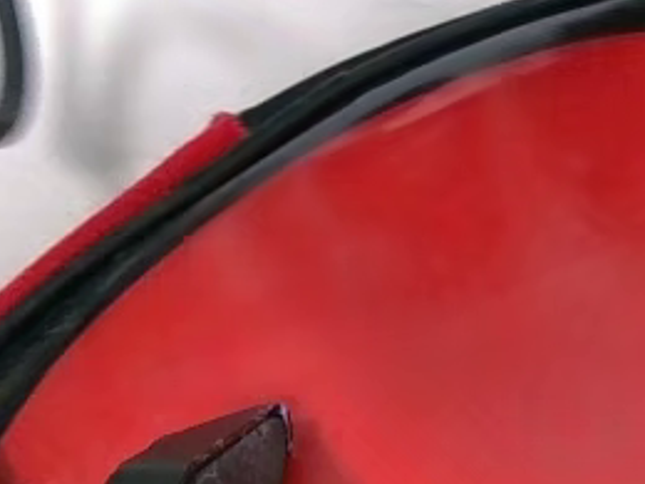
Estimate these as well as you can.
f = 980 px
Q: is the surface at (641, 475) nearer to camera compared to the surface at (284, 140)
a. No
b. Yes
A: b.
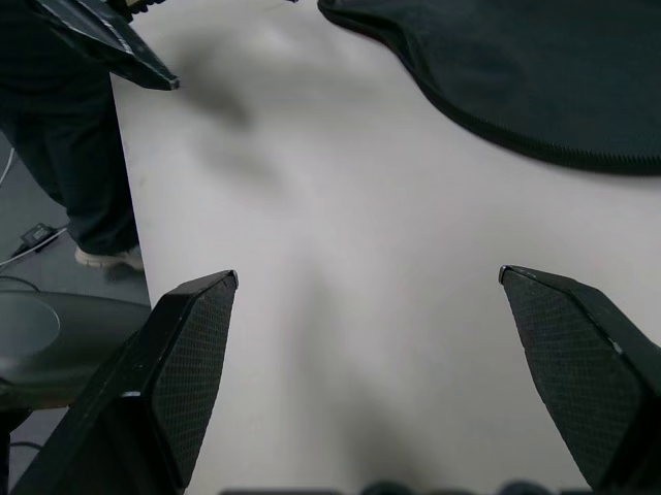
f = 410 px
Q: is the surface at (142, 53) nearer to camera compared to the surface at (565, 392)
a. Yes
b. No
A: b.
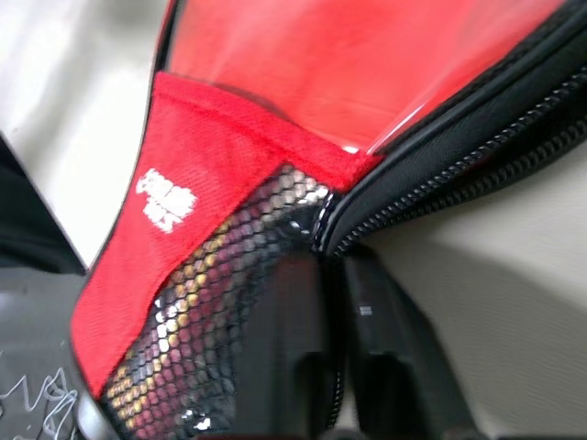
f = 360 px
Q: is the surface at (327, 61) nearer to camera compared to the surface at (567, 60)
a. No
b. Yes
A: a.
